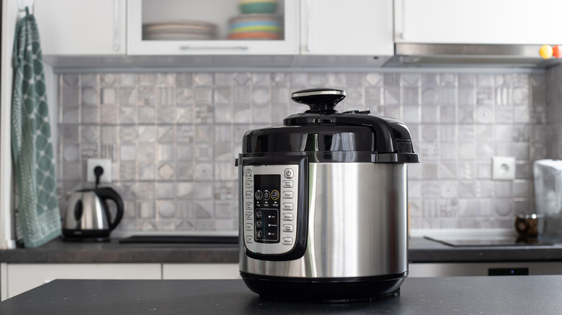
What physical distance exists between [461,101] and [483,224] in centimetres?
53

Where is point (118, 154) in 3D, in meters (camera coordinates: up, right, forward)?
(0.01, -0.69, 2.47)

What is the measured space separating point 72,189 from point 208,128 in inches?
24.6

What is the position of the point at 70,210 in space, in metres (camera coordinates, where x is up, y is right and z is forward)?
(-0.20, -0.79, 2.21)

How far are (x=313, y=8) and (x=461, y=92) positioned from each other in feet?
2.61

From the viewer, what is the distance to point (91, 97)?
2475mm

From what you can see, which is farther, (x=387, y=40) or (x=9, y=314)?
(x=387, y=40)

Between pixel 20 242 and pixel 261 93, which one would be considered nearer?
pixel 20 242

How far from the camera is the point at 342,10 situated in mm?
2148

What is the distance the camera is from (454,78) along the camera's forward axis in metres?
2.51

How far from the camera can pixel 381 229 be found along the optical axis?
0.82m

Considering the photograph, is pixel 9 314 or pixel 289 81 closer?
pixel 9 314

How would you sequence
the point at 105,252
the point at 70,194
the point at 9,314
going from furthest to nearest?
the point at 70,194 > the point at 105,252 > the point at 9,314

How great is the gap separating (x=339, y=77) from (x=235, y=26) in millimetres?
533

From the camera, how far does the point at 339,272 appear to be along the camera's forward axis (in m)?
0.79

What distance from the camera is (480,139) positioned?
2.51 m

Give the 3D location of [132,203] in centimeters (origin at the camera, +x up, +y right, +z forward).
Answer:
(-19, -63, 247)

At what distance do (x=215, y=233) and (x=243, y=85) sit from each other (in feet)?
2.08

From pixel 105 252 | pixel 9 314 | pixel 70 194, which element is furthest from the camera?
pixel 70 194

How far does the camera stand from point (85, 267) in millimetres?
1977

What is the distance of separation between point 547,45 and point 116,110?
173 cm

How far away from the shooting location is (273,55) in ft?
7.16

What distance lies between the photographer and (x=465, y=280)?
3.34 feet
